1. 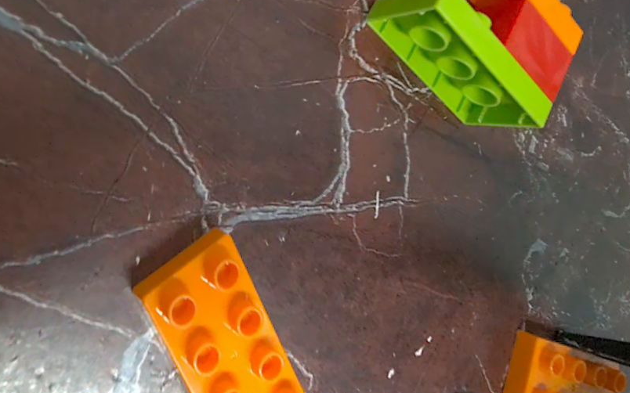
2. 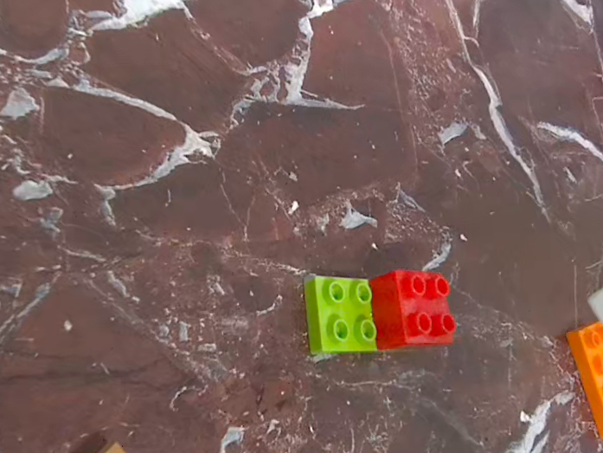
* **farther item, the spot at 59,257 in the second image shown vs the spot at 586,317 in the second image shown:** the spot at 586,317 in the second image shown
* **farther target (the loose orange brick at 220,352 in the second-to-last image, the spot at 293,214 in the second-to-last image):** the spot at 293,214 in the second-to-last image
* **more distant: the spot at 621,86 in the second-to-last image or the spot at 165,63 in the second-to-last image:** the spot at 621,86 in the second-to-last image
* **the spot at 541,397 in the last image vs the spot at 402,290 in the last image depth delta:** 8.7 cm
